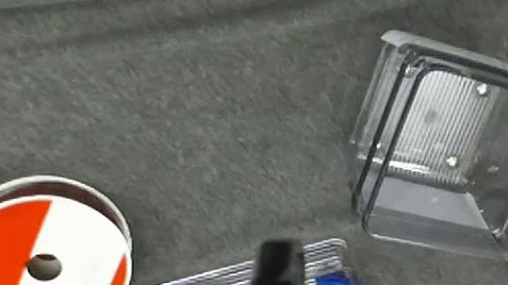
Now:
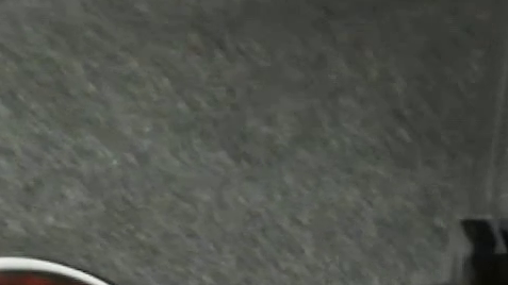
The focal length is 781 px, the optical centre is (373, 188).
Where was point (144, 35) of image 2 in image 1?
[96, 67]
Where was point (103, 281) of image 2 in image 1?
[81, 182]
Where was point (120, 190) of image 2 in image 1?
[89, 138]
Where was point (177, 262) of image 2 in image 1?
[118, 170]
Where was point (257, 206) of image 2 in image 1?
[154, 139]
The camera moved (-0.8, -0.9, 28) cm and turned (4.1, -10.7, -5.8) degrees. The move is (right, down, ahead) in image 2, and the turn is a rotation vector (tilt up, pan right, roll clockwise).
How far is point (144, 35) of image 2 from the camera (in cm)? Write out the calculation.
In image 1: (96, 67)
Lens distortion: small
With the camera's turn undone = (96, 67) rotated by (-4.1, 10.7, 5.8) degrees = (263, 109)
Disparity in x = 263 - 144 = 119 px
Pixels from centre = 263 - 373 = -110 px
Depth = (focal length * move right - pixels from centre * move ahead) / disparity = (781 * (-0.8) - (-110) * 28) / 119 = (-624.8 - (-3080)) / 119 = 2455.2 / 119 = 20.6 cm
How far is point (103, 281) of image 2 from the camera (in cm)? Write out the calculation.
In image 1: (81, 182)
Lens distortion: small
With the camera's turn undone = (81, 182) rotated by (-4.1, 10.7, 5.8) degrees = (237, 216)
Disparity in x = 237 - 103 = 134 px
Pixels from centre = 237 - 373 = -136 px
Depth = (focal length * move right - pixels from centre * move ahead) / disparity = (781 * (-0.8) - (-136) * 28) / 134 = (-624.8 - (-3808)) / 134 = 3183.2 / 134 = 23.8 cm
